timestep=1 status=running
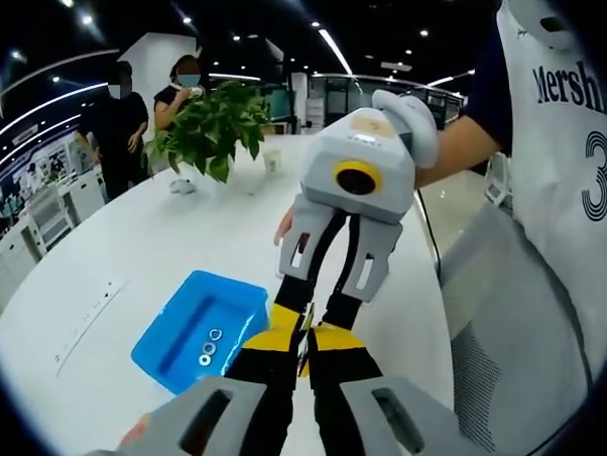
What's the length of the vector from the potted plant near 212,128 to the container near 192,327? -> Roughly 0.439 m in a straight line.
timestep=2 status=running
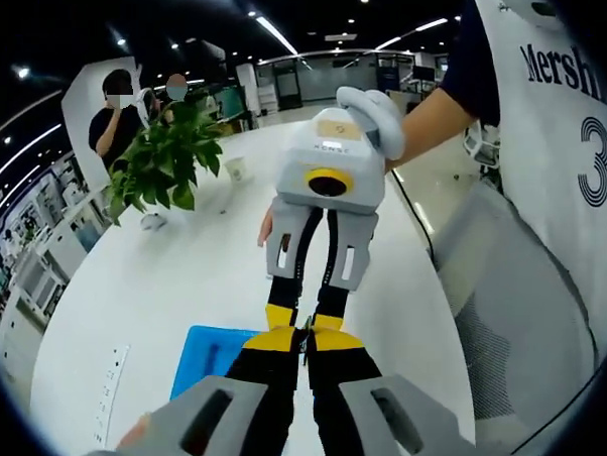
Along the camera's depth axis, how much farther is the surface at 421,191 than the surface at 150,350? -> It's 1.682 m deeper.
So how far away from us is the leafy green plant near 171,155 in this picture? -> 0.390 m from the camera.
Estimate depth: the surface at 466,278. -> 0.271 m from the camera.
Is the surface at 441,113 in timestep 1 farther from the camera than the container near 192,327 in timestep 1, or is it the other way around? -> the surface at 441,113 in timestep 1
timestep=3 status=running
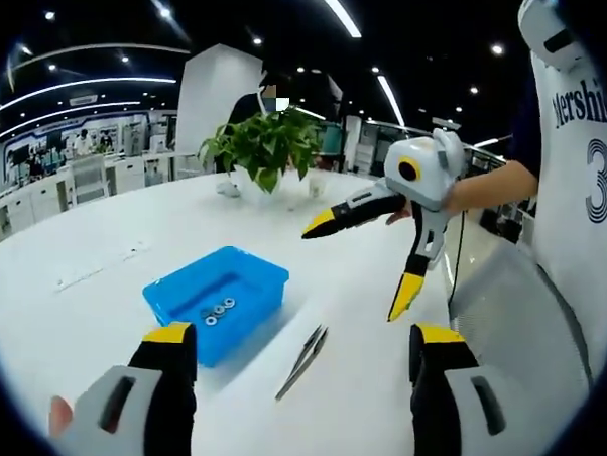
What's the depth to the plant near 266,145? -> Its depth is about 0.551 m.
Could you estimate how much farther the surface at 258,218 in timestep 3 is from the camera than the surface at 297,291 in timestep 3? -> 0.269 m farther.
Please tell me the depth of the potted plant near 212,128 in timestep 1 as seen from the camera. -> It's 0.448 m away.
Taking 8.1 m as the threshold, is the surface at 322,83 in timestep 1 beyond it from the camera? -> No.
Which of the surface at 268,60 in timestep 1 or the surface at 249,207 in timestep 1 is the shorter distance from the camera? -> It's the surface at 249,207 in timestep 1.
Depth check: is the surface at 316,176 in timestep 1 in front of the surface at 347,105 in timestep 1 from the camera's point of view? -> Yes.
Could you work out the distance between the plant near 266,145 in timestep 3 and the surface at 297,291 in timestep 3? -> Estimated: 0.403 m.
